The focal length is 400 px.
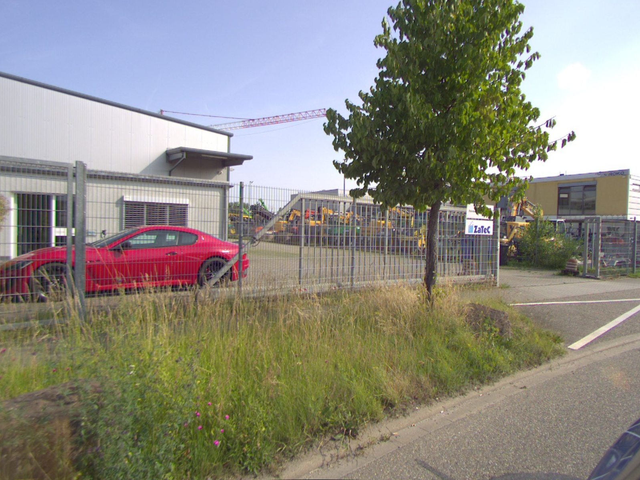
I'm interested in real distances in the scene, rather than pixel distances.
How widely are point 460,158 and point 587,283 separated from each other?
1060 centimetres

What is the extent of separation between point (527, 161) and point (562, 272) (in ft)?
41.9

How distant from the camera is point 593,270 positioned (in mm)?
17071

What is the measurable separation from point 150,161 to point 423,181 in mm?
24099

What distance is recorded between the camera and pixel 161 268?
316 inches

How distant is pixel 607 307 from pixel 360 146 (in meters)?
7.05

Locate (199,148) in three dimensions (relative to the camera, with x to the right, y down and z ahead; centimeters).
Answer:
(-830, -605, 2722)

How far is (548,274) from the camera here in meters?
15.1

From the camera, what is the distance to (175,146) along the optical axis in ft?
86.5

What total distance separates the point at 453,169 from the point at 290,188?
2921 mm

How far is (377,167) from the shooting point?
5.38 m

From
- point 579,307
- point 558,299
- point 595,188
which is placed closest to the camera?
point 579,307

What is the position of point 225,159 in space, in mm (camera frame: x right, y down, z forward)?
(-6403, -5260, 26855)

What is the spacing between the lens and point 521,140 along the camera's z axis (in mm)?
4779

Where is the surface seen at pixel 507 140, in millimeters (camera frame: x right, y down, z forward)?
(2330, -1195, 4945)

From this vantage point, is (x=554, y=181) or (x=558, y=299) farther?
(x=554, y=181)

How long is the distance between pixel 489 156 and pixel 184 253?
6.05m

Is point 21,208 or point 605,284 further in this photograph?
point 21,208

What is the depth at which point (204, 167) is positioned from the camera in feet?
90.1

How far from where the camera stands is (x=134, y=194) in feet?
46.3

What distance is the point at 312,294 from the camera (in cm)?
799

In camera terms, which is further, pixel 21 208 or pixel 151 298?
pixel 21 208

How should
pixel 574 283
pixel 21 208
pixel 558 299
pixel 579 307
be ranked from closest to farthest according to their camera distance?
pixel 579 307
pixel 558 299
pixel 574 283
pixel 21 208
